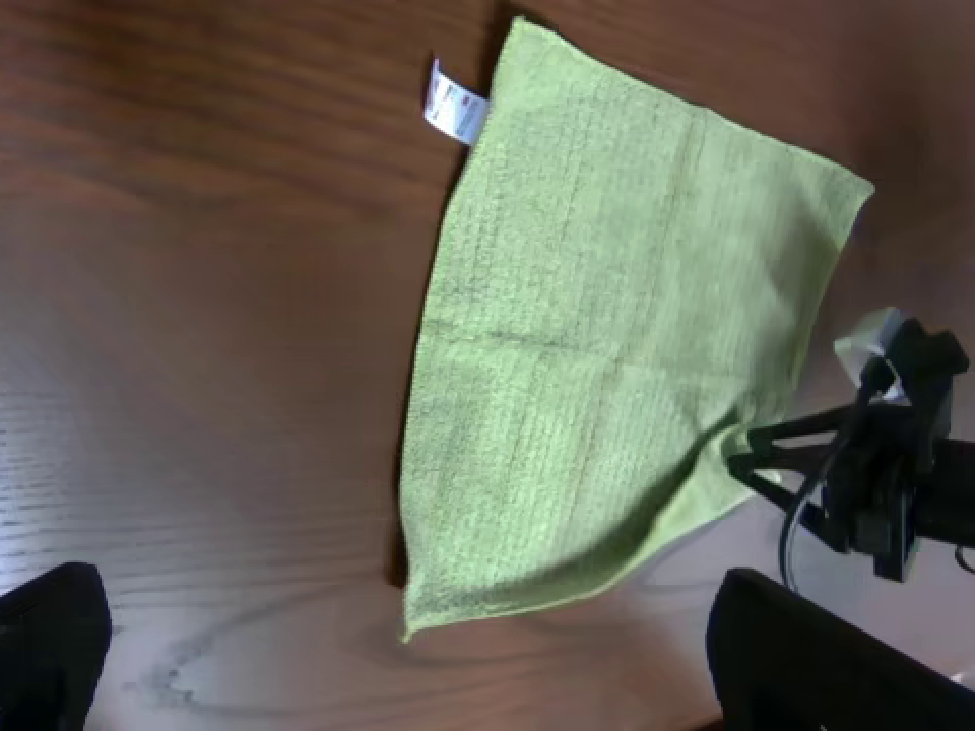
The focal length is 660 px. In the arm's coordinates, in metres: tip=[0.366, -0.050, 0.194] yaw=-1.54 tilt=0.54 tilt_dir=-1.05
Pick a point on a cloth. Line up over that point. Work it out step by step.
Cloth: at (646, 226)
Where the gripper would land: (167, 353)
Gap right in the image ≈ 0.265 m
Gap up in the image ≈ 0.053 m
Image right, in the arm's axes = (cos(yaw), sin(yaw)) = (cos(-1.54), sin(-1.54)) = (0.031, -1.000)
Image up, in the arm's axes = (-sin(yaw), cos(yaw)) = (1.000, 0.031)
Move = gap right * image right + gap up * image up = 0.265 * (0.031, -1.000) + 0.053 * (1.000, 0.031) = (0.061, -0.263) m
New position = tip + move = (0.366, -0.050) + (0.061, -0.263) = (0.427, -0.313) m
Length of the move = sqrt(0.061^2 + (-0.263)^2) = 0.270 m
Lined up already (within 0.02 m)? 0.270 >= 0.02, so no
